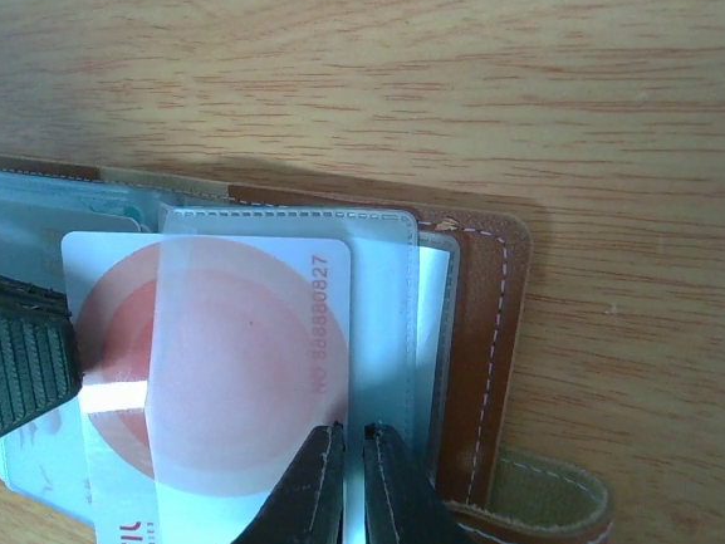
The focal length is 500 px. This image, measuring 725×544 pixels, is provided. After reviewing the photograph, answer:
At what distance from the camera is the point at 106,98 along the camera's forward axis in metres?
0.116

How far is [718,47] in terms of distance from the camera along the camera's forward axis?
0.219 feet

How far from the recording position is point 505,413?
0.289ft

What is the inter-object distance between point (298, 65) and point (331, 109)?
0.011m

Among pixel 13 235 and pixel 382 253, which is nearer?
pixel 382 253

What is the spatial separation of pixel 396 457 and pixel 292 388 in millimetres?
26

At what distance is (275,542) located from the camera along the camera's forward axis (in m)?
0.055

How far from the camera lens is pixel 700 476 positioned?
0.252 feet

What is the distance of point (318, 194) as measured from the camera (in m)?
0.096

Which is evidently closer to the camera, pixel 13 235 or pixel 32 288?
pixel 32 288

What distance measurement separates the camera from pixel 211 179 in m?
0.107

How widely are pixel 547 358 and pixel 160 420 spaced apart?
0.247ft

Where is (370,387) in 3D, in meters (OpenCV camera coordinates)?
(0.001, 0.021, 0.090)

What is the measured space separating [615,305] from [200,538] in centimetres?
9.4

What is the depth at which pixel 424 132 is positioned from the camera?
3.36 inches

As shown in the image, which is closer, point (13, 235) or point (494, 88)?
point (494, 88)

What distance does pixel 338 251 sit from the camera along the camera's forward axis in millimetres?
86

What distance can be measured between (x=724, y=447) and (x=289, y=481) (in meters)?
0.065

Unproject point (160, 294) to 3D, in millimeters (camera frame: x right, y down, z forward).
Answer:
(-39, 4, 93)

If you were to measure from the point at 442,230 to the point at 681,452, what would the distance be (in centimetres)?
5.1

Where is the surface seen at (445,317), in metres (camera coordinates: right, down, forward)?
(0.014, 0.008, 0.085)
